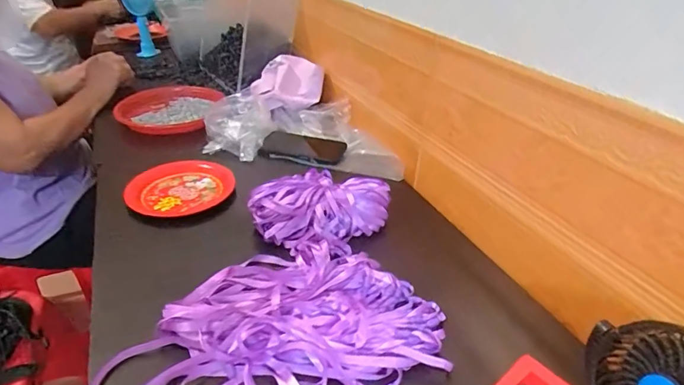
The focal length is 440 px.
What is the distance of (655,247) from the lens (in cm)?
41.4

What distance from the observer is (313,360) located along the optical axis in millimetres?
459

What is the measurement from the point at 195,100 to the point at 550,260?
901mm

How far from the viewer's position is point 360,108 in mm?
968

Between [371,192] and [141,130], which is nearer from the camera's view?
[371,192]

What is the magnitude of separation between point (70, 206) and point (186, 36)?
2.450 ft

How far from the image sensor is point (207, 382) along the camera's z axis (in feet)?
1.43

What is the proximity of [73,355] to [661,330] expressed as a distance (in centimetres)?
127.7

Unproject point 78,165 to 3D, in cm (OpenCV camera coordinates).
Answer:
(-62.0, -6.3, 102.6)

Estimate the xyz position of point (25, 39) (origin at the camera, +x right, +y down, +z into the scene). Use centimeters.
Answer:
(-122.0, -58.8, 168.0)

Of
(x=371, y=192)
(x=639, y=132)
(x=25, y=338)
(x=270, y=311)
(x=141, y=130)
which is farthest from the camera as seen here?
(x=141, y=130)

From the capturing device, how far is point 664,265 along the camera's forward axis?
0.41 meters

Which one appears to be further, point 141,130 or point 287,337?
point 141,130

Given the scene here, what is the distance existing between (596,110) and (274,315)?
1.292 feet

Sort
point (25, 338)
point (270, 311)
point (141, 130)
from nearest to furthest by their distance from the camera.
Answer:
point (270, 311)
point (25, 338)
point (141, 130)

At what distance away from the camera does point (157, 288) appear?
2.655ft

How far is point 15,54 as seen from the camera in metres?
1.75

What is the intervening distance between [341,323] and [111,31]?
5.938ft

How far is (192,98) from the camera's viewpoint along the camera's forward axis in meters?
1.14

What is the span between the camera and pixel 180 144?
106.6cm

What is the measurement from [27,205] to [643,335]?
111.7 centimetres

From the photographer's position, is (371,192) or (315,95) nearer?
(371,192)

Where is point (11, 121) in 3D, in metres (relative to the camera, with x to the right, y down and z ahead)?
(-0.663, -0.143, 0.875)
